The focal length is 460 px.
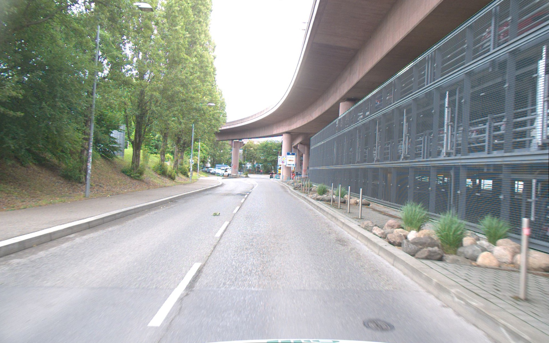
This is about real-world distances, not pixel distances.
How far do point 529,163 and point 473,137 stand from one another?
2.46 meters

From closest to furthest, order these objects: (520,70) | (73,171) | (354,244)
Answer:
1. (354,244)
2. (520,70)
3. (73,171)

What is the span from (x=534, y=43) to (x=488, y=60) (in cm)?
203

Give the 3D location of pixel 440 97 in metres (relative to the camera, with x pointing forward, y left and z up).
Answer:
(16.01, -5.59, 2.37)

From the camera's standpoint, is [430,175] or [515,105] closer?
[515,105]

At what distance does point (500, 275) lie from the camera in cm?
665

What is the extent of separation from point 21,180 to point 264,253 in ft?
52.1

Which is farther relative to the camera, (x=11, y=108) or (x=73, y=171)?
(x=73, y=171)

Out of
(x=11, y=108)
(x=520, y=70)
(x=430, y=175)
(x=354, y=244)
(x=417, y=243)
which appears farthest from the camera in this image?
(x=11, y=108)

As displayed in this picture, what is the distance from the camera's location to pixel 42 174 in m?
22.3

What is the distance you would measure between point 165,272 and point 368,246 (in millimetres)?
4487

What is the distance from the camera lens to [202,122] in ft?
149

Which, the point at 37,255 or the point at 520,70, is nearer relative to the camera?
the point at 37,255

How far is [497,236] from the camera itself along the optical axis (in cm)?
973

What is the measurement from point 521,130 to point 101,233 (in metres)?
9.96

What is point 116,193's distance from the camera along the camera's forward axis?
24227 millimetres

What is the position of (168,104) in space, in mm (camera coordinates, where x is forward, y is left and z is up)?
(34275, 8224, 4578)

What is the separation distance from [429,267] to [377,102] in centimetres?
1910

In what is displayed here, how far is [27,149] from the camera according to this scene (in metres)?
22.6

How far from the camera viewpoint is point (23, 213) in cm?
1296

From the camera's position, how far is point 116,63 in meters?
23.7

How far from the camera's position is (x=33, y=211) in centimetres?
1357

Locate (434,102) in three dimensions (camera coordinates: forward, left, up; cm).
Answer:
(1629, -549, 224)
